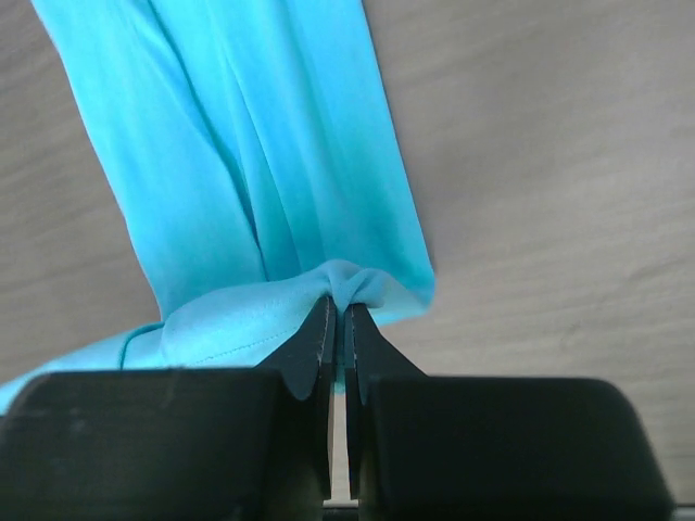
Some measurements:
(1) What's the depth of the spot at [162, 38] in this frame? Reply in plain English.
Solution: From the viewpoint of this photo, the spot at [162, 38] is 0.257 m away.
(2) Give me the depth of the spot at [579, 338]. Reply in plain English.
Solution: Seen from the camera, the spot at [579, 338] lies at a depth of 0.243 m.
(3) Find the depth of the spot at [552, 344]. Reply in plain English.
Solution: In this image, the depth of the spot at [552, 344] is roughly 0.249 m.
(4) Camera-to-spot at [41, 214] range? Reply in plain English.
Solution: Measured from the camera, the spot at [41, 214] is 0.336 m away.
(5) Guess how far the spot at [97, 93] is from the lens. Reply in plain English.
Solution: The estimated depth of the spot at [97, 93] from the camera is 0.282 m.
(6) Can you tell if the spot at [421, 176] is more than 0.55 m away from the camera?
Solution: no
